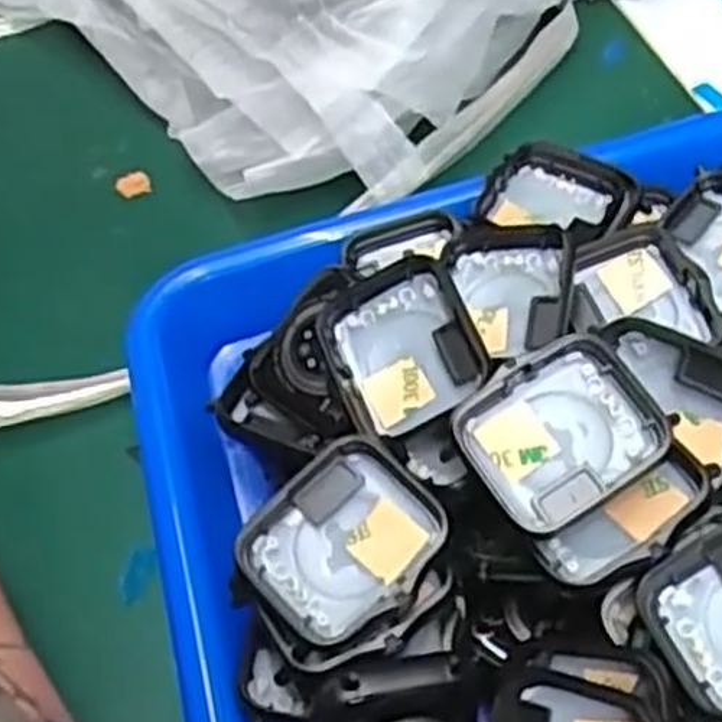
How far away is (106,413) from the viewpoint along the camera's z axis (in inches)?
13.14

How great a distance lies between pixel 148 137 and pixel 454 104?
0.396 ft

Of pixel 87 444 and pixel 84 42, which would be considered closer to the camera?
pixel 87 444

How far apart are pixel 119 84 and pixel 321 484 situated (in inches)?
9.64

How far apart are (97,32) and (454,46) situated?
0.159 meters

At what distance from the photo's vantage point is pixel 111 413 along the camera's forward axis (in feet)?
1.094

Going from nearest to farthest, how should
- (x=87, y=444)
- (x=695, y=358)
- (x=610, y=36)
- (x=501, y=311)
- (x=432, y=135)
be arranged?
(x=695, y=358) < (x=501, y=311) < (x=87, y=444) < (x=432, y=135) < (x=610, y=36)

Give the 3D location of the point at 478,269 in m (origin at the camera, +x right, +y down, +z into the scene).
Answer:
(0.033, -0.026, 0.284)

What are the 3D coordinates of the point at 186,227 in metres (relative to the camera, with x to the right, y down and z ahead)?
(-0.063, -0.049, 0.382)

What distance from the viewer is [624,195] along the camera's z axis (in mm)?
308

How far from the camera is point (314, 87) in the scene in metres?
0.347

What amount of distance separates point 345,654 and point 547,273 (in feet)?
0.368

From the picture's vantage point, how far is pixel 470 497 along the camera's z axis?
0.243m

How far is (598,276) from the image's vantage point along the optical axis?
11.19 inches

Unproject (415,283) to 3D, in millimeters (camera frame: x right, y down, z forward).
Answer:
(14, -20, 266)

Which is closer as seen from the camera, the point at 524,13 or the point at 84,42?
the point at 524,13

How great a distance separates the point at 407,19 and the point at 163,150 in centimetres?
11.0

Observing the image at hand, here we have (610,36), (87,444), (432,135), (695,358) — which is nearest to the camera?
(695,358)

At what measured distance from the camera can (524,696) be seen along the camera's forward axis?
0.219 meters

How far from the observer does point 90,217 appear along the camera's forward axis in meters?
0.398

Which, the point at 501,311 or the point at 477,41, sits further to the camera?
the point at 477,41

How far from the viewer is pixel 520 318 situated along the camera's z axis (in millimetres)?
274

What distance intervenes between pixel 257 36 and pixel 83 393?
13.1 cm
